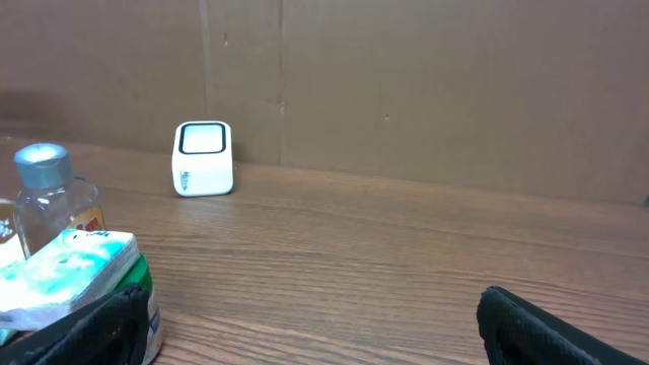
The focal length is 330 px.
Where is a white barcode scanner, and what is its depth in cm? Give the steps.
Location: (201, 158)
Endpoints: (172, 158), (231, 158)
Size in pixels = 231 - 172 = 59 px
True size ≈ 8.8 cm
Depth = focal length · true size / size in pixels = 330 · 8.8 / 59 = 49.2 cm
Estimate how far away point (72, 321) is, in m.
0.069
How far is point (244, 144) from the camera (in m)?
0.649
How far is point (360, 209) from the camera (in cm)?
51.3
